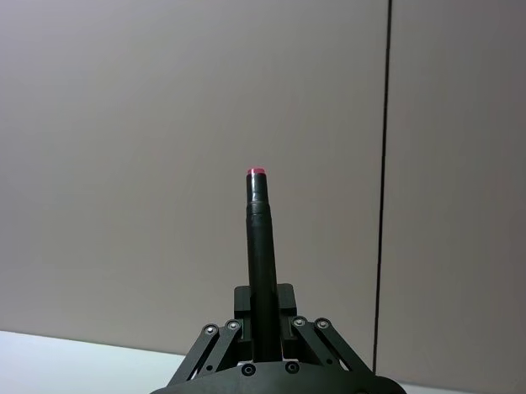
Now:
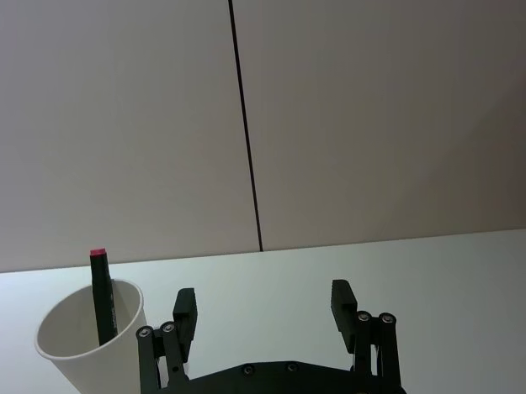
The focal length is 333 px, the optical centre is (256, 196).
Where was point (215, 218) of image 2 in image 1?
hidden
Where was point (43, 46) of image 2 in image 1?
[205, 145]
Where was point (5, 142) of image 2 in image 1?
[147, 221]
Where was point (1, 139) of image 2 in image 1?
[144, 217]
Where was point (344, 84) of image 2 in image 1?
[498, 210]
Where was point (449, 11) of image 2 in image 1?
out of view
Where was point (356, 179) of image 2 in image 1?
[504, 316]
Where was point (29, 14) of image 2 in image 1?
[203, 120]
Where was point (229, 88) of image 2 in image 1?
[369, 200]
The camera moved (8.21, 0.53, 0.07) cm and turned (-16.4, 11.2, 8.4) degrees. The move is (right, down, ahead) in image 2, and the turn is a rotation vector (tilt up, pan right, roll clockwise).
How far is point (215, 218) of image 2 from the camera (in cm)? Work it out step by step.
In image 1: hidden, so can't triangulate
Depth ≈ 49.6 cm
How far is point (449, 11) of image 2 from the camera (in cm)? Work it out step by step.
In image 1: out of view, so can't triangulate
Depth ≈ 35.6 cm
